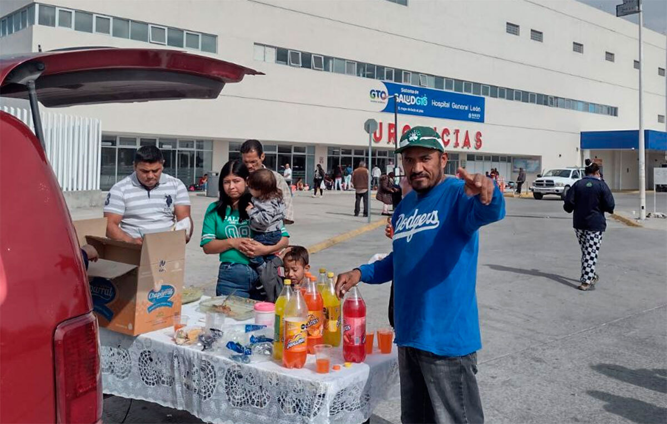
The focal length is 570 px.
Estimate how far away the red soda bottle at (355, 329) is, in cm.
294.7
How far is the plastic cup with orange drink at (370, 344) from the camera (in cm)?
317.8
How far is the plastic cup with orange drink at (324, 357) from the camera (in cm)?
289.6
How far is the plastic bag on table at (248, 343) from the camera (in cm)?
309.4
